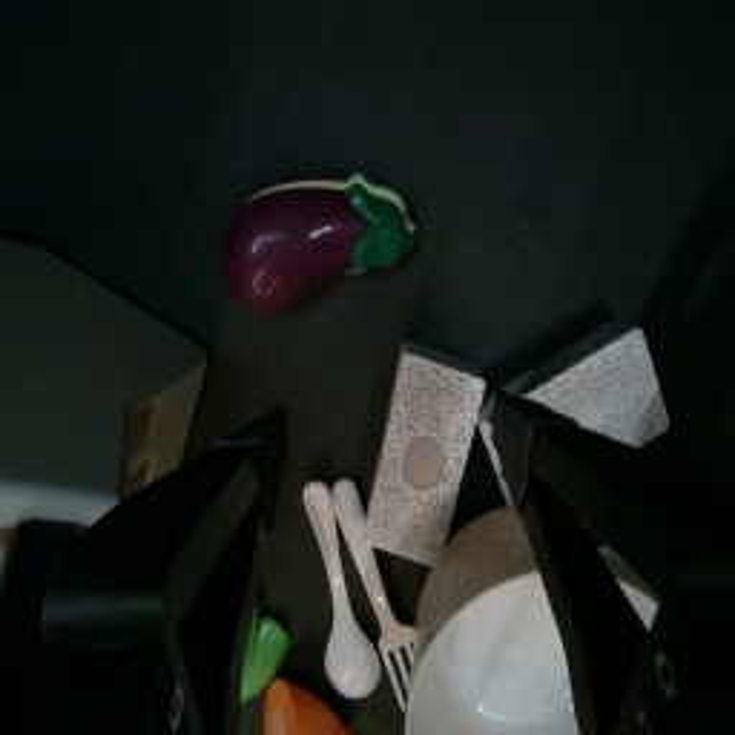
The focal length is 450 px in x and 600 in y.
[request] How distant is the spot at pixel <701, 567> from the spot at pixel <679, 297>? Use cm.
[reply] about 15.4 centimeters
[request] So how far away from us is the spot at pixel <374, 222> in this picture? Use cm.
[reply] about 17.8 centimeters
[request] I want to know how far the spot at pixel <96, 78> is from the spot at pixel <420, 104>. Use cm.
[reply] about 14.8 centimeters
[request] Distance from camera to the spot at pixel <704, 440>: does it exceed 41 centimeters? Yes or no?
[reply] no
